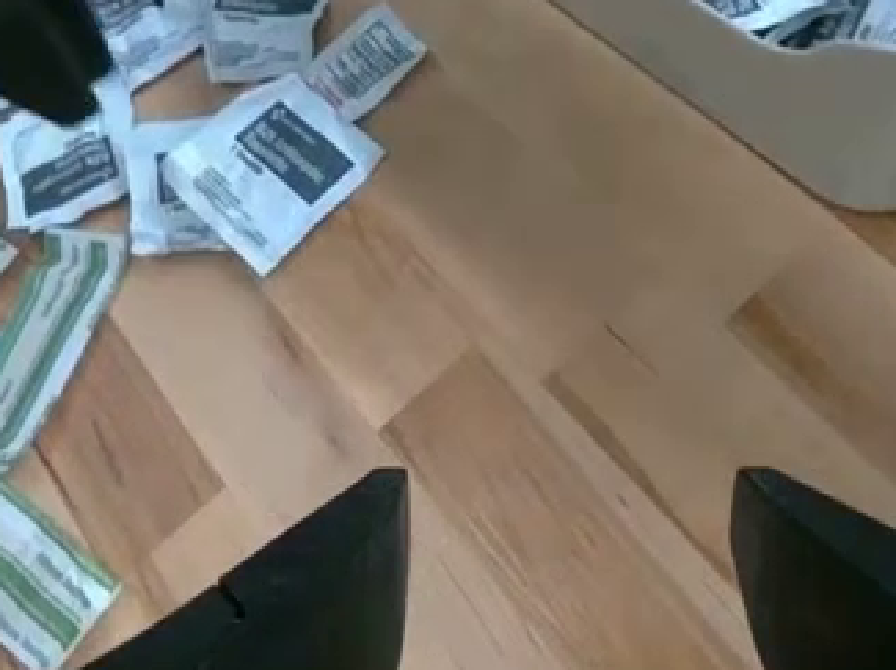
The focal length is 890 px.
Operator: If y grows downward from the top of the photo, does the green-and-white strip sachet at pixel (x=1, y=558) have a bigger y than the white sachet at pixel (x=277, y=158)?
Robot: Yes.
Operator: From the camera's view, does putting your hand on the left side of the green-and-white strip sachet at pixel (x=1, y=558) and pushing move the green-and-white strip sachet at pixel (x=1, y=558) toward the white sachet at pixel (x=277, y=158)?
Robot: Yes.
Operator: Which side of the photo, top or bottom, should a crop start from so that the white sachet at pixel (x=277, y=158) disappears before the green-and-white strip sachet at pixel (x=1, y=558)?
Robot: Top.
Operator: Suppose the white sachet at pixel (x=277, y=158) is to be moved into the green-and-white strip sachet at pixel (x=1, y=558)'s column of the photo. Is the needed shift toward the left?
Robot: Yes.
